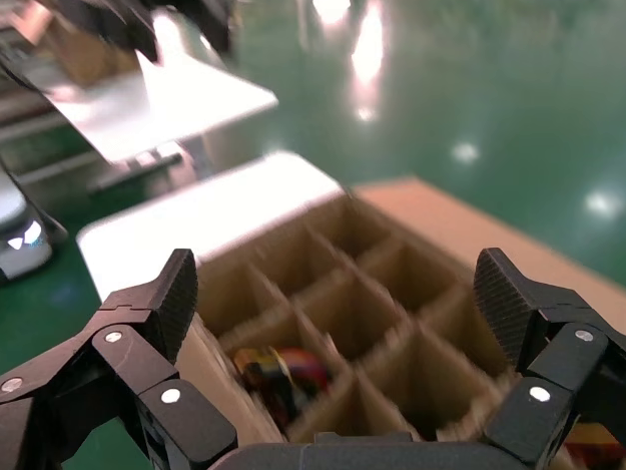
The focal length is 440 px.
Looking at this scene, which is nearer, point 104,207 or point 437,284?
point 437,284

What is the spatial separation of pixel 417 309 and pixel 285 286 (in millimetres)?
163

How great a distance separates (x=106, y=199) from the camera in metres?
1.814

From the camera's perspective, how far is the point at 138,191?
186.0 centimetres

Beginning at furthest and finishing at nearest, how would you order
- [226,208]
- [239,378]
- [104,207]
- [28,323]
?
1. [104,207]
2. [28,323]
3. [226,208]
4. [239,378]

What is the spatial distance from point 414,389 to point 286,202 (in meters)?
0.594

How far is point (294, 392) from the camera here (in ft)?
1.280

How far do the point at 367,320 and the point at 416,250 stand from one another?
0.317 ft

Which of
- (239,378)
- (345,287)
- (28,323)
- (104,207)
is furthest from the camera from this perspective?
(104,207)

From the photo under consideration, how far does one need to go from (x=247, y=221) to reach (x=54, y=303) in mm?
810

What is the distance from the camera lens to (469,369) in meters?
0.372

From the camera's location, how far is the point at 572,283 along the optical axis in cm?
44.2

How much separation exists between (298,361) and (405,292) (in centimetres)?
19.2

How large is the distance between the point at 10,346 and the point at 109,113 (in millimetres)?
760

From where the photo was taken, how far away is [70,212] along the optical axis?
174.9 cm

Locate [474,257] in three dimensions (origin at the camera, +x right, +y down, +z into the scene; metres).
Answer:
(0.170, 0.023, 0.462)

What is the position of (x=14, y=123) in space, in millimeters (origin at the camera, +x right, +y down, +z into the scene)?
(-1069, -398, 1535)

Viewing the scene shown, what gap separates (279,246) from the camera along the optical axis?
517 millimetres

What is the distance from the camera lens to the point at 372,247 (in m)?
0.549

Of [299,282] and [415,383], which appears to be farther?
[299,282]

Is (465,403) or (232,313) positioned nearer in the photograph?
(465,403)

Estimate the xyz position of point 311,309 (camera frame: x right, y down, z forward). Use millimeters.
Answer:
(-1, 77, 452)

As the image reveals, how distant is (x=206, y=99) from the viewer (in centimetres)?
146.0
